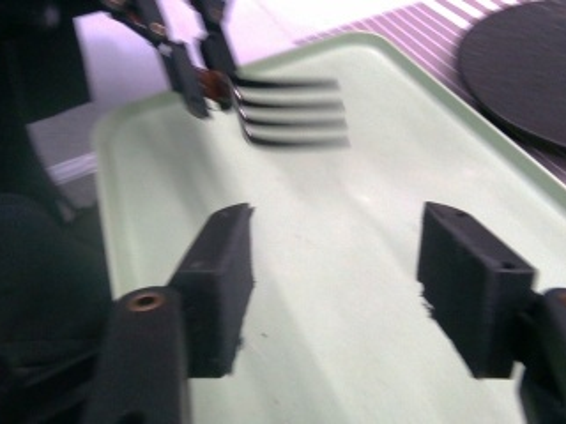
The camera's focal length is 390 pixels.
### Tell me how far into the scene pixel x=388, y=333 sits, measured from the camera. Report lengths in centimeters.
I'd say 19.7 centimeters.

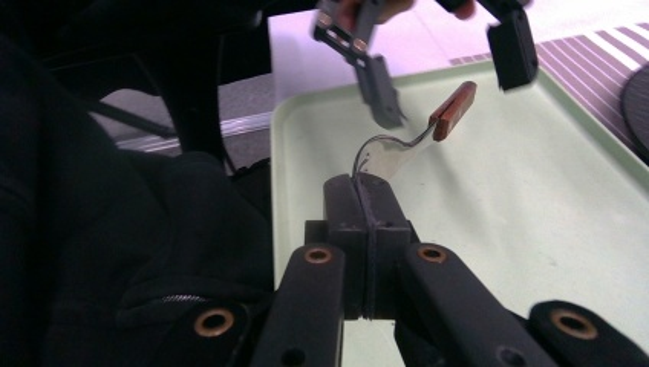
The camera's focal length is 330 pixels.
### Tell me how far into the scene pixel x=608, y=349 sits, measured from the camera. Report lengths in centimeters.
I'd say 5.0 centimeters.

